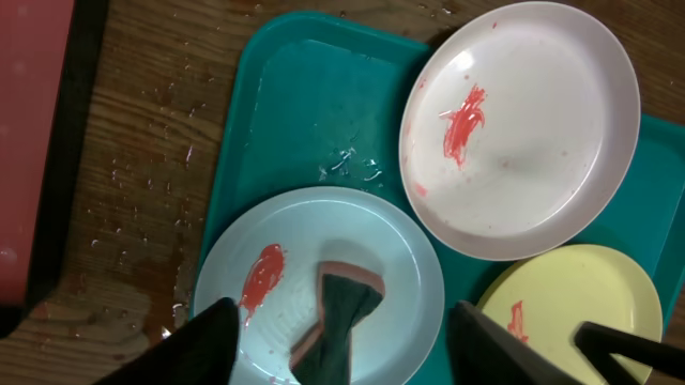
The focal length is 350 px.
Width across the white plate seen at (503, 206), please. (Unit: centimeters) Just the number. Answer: 18.4
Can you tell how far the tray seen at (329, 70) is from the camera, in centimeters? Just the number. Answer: 25.1
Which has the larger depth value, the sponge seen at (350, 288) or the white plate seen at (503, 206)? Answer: white plate
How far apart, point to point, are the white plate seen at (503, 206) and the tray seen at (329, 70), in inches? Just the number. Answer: 7.0
